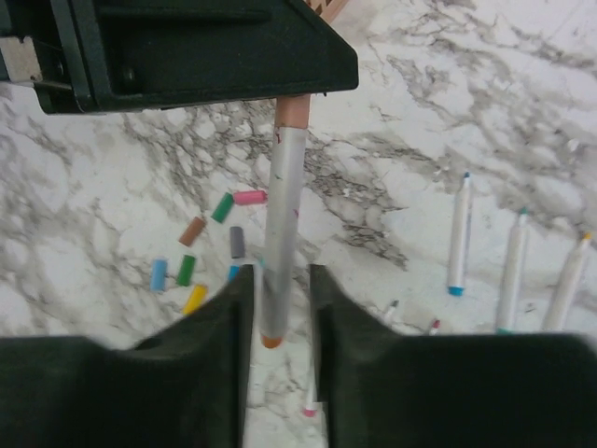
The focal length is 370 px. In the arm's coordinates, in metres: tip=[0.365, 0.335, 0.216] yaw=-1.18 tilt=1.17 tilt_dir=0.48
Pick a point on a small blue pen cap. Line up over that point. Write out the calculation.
Small blue pen cap: at (457, 291)
Going straight down, the gripper lands at: (283, 270)
Offset right in the picture ~ 0.105 m
Offset up in the picture ~ 0.006 m (measured parallel to the ground, though from here the point appears below the landing spot)
Picture right, in the arm's axes = (cos(yaw), sin(yaw)) = (cos(-1.18), sin(-1.18)) = (0.381, -0.925)
Picture up, in the arm's axes = (-sin(yaw), cos(yaw)) = (0.925, 0.381)
Move = offset right * picture right + offset up * picture up = 0.105 * (0.381, -0.925) + 0.006 * (0.925, 0.381) = (0.046, -0.095) m
Target = tip + move = (0.365, 0.335) + (0.046, -0.095) = (0.411, 0.240) m
Length of the move = sqrt(0.046**2 + (-0.095)**2) = 0.106 m
Already lined up (within 0.02 m)? 0.106 >= 0.02, so no
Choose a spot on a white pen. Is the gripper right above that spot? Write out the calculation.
White pen: at (461, 224)
Going straight down, the gripper lands at: (283, 270)
Offset right in the picture ~ 0.117 m
Offset up in the picture ~ 0.065 m
Picture right, in the arm's axes = (cos(yaw), sin(yaw)) = (cos(-1.18), sin(-1.18)) = (0.381, -0.925)
Picture up, in the arm's axes = (-sin(yaw), cos(yaw)) = (0.925, 0.381)
Move = offset right * picture right + offset up * picture up = 0.117 * (0.381, -0.925) + 0.065 * (0.925, 0.381) = (0.105, -0.083) m
Target = tip + move = (0.365, 0.335) + (0.105, -0.083) = (0.470, 0.252) m
Length of the move = sqrt(0.105**2 + (-0.083)**2) = 0.134 m
Lined up (within 0.02 m)? 0.134 >= 0.02, so no
